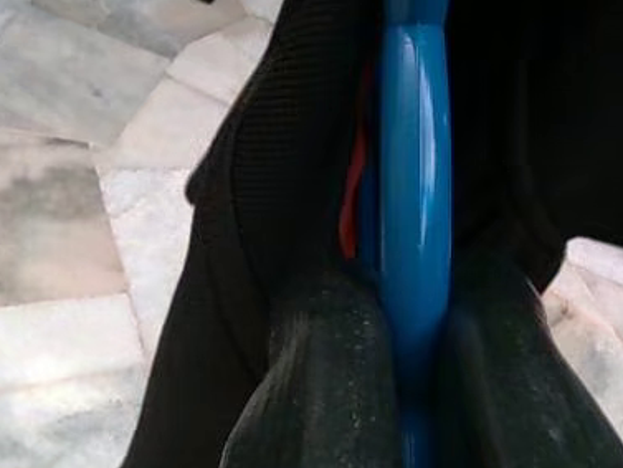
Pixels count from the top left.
1. Depth of the spot at <427, 57> from the viewer? Roughly is fine.
0.08 m
2. What's farther from the viewpoint: the spot at <347, 349> or the spot at <96, 442>?
the spot at <96, 442>
3. How far is the spot at <50, 369> from me, looking through this camera? Roughly is fine.
0.86 m
